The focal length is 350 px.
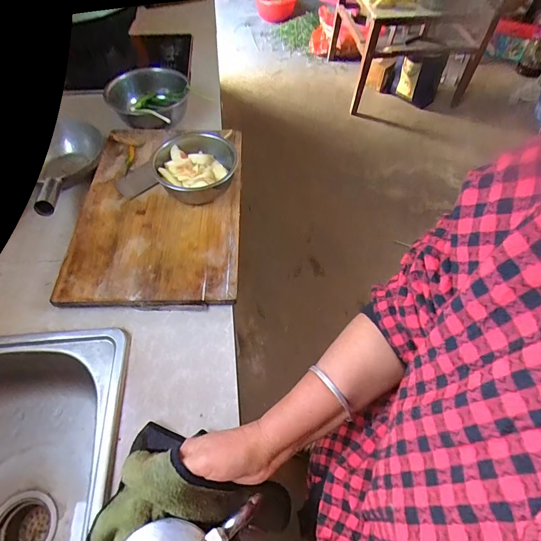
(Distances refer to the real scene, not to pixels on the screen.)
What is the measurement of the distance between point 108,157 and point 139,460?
0.656m

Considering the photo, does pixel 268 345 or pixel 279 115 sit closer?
pixel 268 345

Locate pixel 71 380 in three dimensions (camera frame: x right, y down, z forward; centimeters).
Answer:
(-36.6, 20.2, 64.6)

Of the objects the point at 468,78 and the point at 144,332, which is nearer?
the point at 144,332

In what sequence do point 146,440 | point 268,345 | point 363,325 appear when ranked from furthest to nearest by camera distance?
1. point 268,345
2. point 146,440
3. point 363,325

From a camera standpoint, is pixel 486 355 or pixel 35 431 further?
pixel 35 431

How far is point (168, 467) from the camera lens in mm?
316

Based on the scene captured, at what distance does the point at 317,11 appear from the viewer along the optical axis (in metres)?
2.193

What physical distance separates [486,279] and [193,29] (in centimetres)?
121.9

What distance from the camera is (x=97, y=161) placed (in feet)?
2.520

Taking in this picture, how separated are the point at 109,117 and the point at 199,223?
38.9cm

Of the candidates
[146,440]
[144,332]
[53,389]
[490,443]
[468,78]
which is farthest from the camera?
[468,78]

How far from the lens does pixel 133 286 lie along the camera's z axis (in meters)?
0.602

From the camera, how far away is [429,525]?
19.3 cm

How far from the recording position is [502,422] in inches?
6.78

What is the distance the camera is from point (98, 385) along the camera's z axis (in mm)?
539

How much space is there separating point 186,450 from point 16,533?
48.6 centimetres

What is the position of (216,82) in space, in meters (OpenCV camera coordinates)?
(-0.165, -0.572, 1.072)

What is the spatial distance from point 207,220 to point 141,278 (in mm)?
166

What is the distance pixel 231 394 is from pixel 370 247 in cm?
142.5

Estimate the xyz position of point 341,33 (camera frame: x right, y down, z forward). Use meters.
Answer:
(0.420, -1.392, 2.068)

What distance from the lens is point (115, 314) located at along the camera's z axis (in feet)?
1.980

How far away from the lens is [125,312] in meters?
0.607
